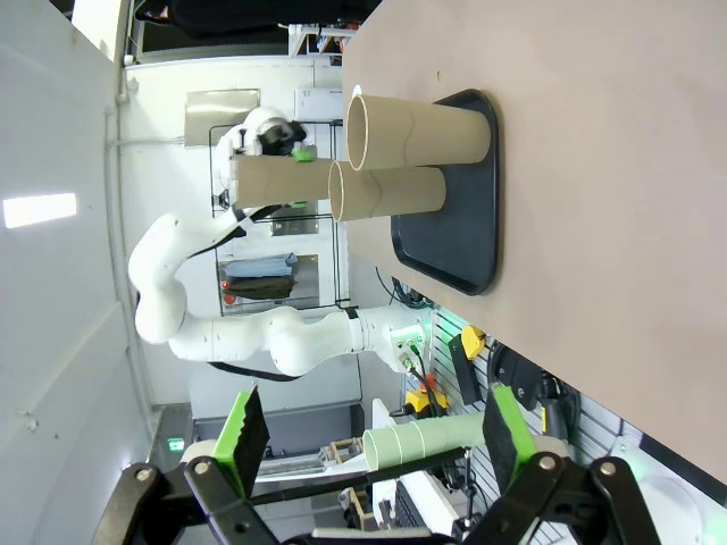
[request] In terms of depth, which comes first from the camera: point (516, 202) or point (64, 31)?
[reply] point (516, 202)
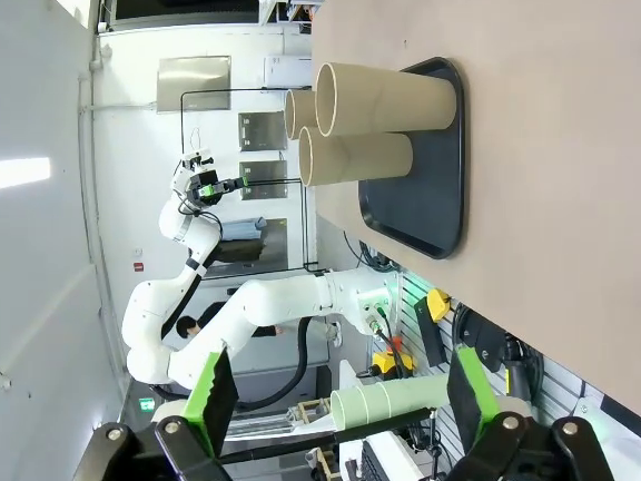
[request] In terms of depth, which comes first from the camera: point (416, 15) or point (525, 316)?
[reply] point (525, 316)
